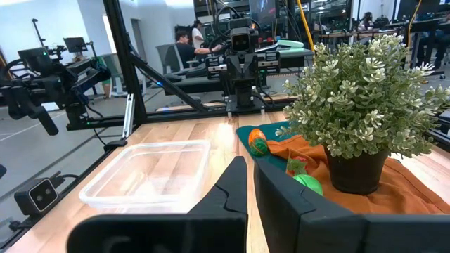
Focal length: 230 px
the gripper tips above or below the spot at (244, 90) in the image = Below.
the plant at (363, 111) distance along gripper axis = 15.5 cm.
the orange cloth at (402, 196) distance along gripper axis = 16.5 cm.
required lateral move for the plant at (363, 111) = Right.
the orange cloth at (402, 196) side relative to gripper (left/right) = Right.
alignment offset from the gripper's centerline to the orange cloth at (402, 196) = Right 23.8 cm, down 14.2 cm.
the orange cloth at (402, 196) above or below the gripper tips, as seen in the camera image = Below.
